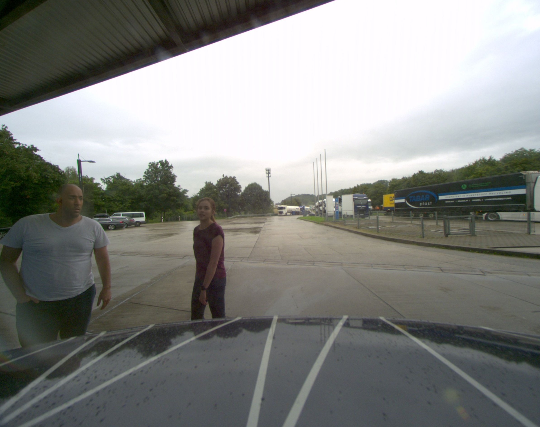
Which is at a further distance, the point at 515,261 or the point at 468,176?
the point at 468,176

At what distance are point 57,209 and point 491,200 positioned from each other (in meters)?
26.8

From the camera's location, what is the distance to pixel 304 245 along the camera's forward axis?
9.58 metres

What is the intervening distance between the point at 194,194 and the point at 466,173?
6258cm

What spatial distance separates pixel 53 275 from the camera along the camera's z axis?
1.59 meters

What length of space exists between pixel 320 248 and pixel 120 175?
294 ft

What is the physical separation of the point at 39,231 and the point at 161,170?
49321 mm

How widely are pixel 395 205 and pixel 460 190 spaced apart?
8.75 m

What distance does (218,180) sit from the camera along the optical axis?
6357 centimetres

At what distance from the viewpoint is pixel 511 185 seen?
1644 centimetres

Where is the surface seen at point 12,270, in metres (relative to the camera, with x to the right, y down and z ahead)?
(-1.78, 0.39, 1.49)

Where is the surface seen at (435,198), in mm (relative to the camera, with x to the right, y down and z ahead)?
(18867, -1725, 22863)

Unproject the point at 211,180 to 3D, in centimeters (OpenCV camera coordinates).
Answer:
(-1578, -884, 5613)

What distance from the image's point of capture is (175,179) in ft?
149

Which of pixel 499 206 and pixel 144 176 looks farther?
pixel 144 176

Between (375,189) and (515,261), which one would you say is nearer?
(515,261)

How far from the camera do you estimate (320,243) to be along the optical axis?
9.90 m

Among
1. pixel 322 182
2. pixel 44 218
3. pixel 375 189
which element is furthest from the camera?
pixel 375 189

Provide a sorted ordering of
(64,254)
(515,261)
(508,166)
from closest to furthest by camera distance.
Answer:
(64,254)
(515,261)
(508,166)

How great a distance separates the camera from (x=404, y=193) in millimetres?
27301

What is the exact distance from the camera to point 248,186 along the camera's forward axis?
67.5 meters

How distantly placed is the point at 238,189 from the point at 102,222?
39.1m

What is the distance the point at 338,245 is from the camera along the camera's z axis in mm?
9387
